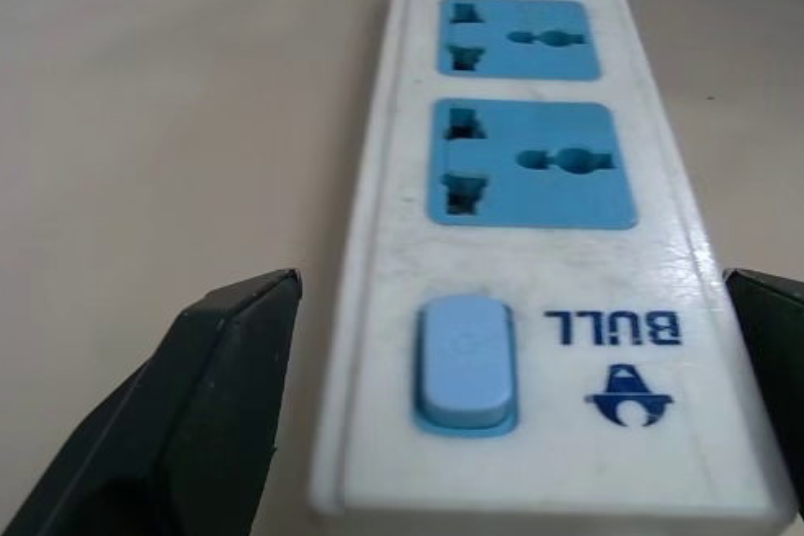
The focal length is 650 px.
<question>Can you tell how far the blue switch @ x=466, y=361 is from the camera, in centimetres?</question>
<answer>Approx. 8 cm</answer>
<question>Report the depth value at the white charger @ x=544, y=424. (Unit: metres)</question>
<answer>Approx. 0.08 m</answer>
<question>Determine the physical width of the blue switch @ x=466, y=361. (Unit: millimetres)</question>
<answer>Approx. 12 mm</answer>
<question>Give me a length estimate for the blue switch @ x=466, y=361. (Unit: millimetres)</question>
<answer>Approx. 18 mm</answer>
